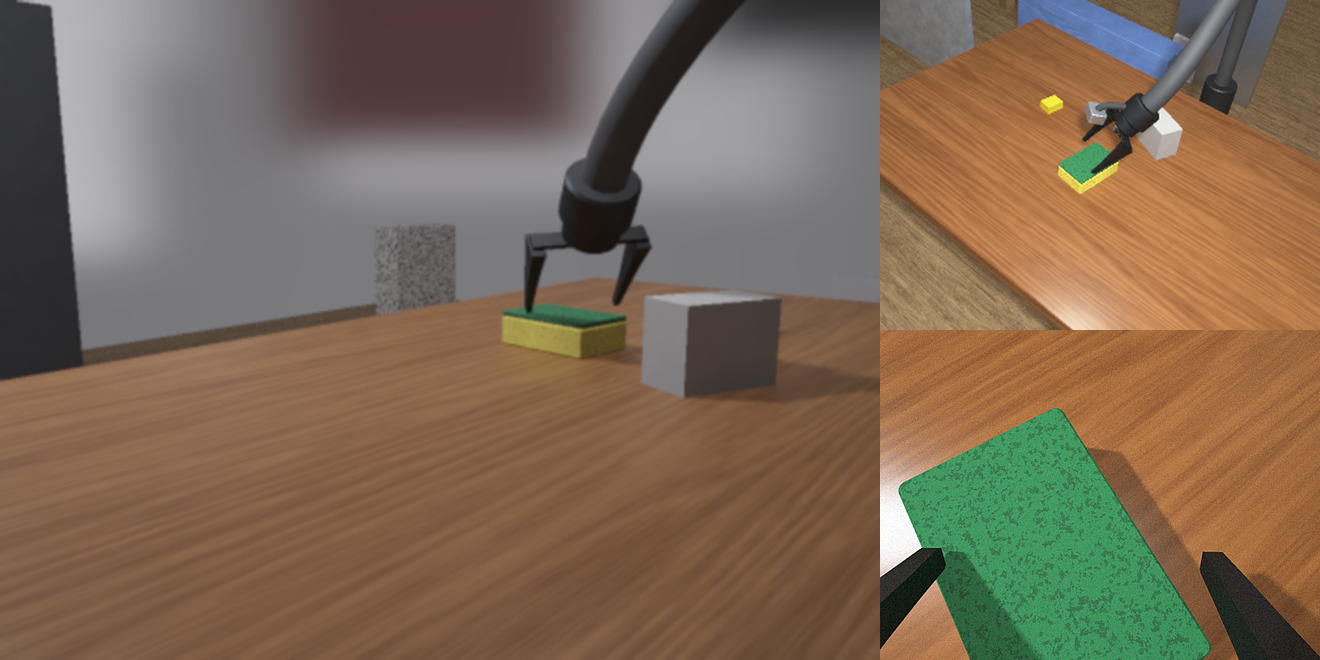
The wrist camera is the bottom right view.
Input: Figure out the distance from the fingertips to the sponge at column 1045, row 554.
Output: 11 mm
